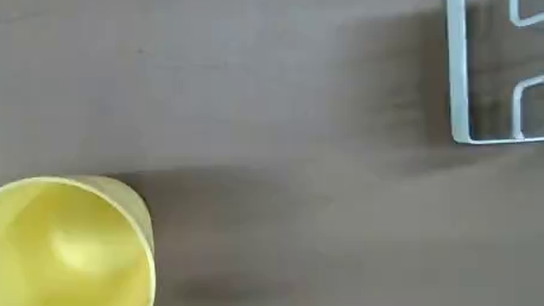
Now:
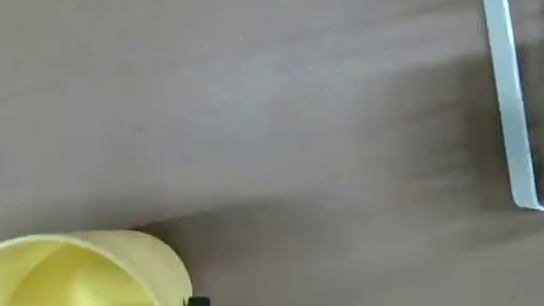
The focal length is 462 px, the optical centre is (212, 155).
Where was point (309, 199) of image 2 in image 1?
[282, 122]
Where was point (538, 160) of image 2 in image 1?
[475, 103]
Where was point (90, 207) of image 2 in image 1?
[96, 116]
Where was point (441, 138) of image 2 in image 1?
[397, 78]
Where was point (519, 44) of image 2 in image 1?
[470, 3]
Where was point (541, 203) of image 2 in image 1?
[472, 137]
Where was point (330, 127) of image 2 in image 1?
[305, 62]
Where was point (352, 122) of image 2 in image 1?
[324, 59]
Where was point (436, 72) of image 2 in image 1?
[398, 21]
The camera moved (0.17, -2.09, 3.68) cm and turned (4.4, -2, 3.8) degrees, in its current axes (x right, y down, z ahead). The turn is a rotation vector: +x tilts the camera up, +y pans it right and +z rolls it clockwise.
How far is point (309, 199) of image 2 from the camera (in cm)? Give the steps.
In image 1: (282, 122)
Lens distortion: small
Corrected for the turn = (282, 122) rotated by (-4.4, 2, -3.8) degrees = (297, 152)
Disparity in y = 152 − 199 = -47 px
Pixels from centre = 152 − 155 = -3 px
Depth = (focal length × move down − pixels from centre × move ahead) ÷ disparity = (462 × (-2.09) − (-3) × 3.68) ÷ (-47) = (-965.58 − (-11.04)) ÷ (-47) = -954.54 ÷ (-47) = 20.3 cm
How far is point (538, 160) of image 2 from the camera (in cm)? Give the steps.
In image 1: (475, 103)
Lens distortion: small
Corrected for the turn = (475, 103) rotated by (-4.4, 2, -3.8) degrees = (492, 120)
Disparity in x = 492 − 538 = -46 px
Pixels from centre = 492 − 212 = 280 px
Depth = (focal length × move right − pixels from centre × move ahead) ÷ disparity = (462 × 0.17 − 280 × 3.68) ÷ (-46) = (78.54 − 1030.4) ÷ (-46) = -951.86 ÷ (-46) = 20.7 cm
